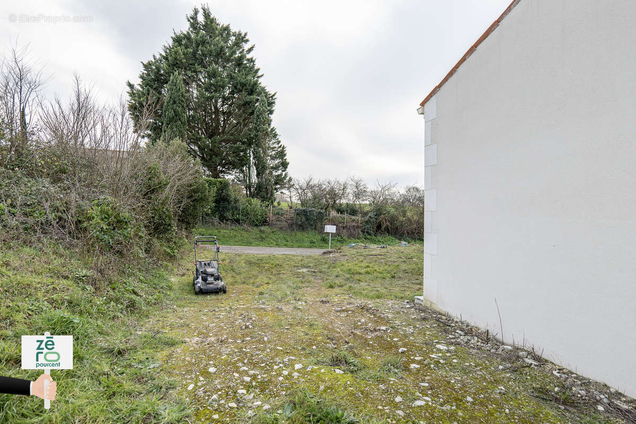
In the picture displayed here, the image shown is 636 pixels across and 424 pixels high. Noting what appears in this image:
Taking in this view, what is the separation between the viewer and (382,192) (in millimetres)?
19453

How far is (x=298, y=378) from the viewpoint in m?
2.55

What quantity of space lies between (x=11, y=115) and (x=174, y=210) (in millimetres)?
4151

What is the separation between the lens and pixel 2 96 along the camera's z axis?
6.10 m

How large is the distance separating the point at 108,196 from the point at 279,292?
3.76m

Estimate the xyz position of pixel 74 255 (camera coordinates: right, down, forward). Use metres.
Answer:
(-3.81, 0.69, 4.39)

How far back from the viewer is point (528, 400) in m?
2.25

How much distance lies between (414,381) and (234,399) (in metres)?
1.57

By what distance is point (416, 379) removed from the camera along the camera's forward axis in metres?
2.58

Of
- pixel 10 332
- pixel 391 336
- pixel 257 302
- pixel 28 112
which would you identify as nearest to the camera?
pixel 10 332

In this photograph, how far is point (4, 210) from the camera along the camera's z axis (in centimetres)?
433

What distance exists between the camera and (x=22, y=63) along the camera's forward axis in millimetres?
6484

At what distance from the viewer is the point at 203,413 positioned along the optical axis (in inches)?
81.1

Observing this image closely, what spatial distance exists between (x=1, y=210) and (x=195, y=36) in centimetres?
1923

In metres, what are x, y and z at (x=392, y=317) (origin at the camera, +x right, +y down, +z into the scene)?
(1.16, 1.64, 4.36)

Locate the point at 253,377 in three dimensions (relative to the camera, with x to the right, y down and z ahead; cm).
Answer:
(-59, 152, 256)

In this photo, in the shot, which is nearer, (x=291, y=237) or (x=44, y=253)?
(x=44, y=253)

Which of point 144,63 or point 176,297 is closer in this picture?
point 176,297

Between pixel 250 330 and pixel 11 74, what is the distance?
319 inches

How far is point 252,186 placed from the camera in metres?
19.0

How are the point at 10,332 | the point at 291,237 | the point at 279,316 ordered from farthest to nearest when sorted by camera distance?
the point at 291,237 → the point at 279,316 → the point at 10,332

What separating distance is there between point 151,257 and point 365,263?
6.46 m

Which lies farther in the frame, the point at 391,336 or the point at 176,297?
the point at 176,297
